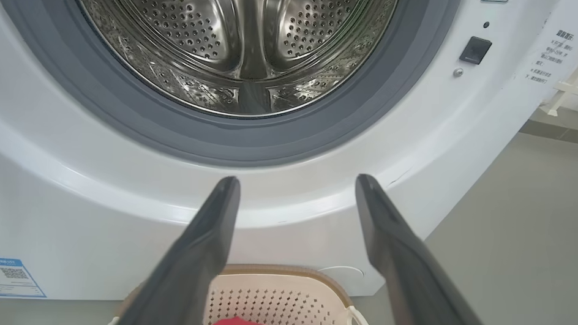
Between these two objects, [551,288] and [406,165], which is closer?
[406,165]

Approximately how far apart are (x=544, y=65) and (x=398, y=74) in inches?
4.85

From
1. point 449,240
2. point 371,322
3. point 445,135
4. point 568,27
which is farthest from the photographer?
point 449,240

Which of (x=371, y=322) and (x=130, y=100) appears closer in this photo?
(x=130, y=100)

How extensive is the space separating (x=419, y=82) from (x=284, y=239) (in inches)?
8.99

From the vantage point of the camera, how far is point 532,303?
592 millimetres

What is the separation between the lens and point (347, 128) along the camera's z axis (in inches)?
11.15

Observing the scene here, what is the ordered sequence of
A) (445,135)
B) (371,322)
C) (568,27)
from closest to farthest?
(568,27)
(445,135)
(371,322)

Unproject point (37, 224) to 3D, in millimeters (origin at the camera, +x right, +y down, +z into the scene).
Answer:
(-247, 62, 298)

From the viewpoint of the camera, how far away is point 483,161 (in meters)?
0.313

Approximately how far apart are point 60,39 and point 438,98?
303 millimetres

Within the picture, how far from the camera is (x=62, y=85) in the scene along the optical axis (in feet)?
0.706

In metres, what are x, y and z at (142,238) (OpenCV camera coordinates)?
(-0.157, 0.082, 0.331)

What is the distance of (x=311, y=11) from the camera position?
47.8 cm

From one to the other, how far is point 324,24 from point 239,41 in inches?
6.09

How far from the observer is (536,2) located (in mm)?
208

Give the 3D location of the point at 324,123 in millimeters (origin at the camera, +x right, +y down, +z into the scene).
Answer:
(35, -37, 286)

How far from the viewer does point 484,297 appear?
57.7 centimetres

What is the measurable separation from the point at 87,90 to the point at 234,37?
0.347 meters

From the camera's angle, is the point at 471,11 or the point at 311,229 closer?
the point at 471,11

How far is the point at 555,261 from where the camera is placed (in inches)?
27.54

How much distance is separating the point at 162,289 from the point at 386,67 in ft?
0.805

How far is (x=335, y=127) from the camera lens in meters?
0.282
